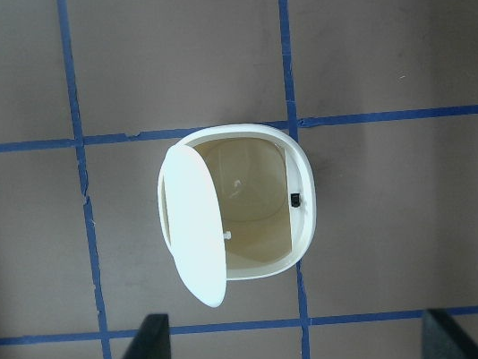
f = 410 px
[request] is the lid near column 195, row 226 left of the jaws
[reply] Yes
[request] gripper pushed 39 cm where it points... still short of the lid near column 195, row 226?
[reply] No
